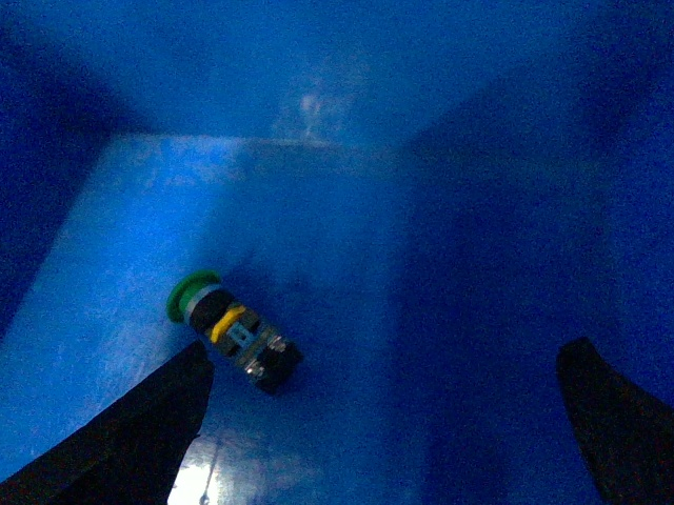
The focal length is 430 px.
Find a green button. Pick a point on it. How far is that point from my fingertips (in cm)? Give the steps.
Where the fingertips would meet: pixel (382, 358), depth ≈ 10.1 cm
Green button: pixel (234, 331), depth ≈ 21.9 cm
Forward = object depth − fingertip depth = 21.9 − 10.1 = 11.8 cm
Right of the fingertips ≈ -6.6 cm
Down from the fingertips ≈ 1.3 cm
Straight-line distance = √(forward² + right² + down²) = √(11.8² + (-6.6)² + 1.3²) = 13.6 cm
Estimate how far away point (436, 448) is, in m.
0.220
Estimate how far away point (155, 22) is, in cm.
26.0
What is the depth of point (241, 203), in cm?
30.3
